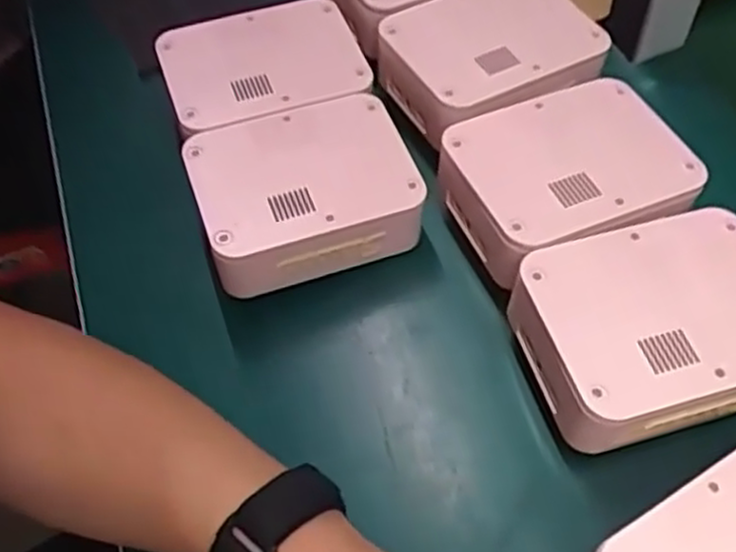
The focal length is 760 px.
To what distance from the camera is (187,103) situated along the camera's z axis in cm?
48.0

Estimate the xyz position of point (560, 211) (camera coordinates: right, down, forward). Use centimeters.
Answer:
(10.3, -3.4, 40.7)

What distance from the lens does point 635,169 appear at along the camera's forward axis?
0.42 metres

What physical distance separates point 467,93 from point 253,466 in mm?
249

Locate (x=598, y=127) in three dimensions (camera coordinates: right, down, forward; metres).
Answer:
(0.134, -0.087, 0.444)

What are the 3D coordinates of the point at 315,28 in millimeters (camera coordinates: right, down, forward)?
(-36, -168, 517)

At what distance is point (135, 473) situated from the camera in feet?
1.18

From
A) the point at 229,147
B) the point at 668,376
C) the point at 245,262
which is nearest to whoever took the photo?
the point at 668,376

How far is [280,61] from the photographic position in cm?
49.9

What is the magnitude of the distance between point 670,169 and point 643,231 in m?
0.04

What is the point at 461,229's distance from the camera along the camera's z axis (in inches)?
17.70

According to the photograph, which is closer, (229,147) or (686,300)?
(686,300)

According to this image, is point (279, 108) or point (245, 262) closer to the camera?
point (245, 262)

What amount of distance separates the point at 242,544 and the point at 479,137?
0.856 ft

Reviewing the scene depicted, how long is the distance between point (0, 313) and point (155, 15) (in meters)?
0.37

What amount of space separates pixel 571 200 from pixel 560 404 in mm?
112

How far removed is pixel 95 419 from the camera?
371mm

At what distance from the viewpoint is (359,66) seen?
0.49 m

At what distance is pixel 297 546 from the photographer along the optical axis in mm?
317

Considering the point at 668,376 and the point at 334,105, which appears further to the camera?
the point at 334,105

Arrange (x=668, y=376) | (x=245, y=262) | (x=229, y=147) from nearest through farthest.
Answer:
(x=668, y=376) < (x=245, y=262) < (x=229, y=147)

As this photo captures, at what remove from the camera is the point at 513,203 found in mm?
411

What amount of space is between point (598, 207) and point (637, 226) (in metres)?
0.02
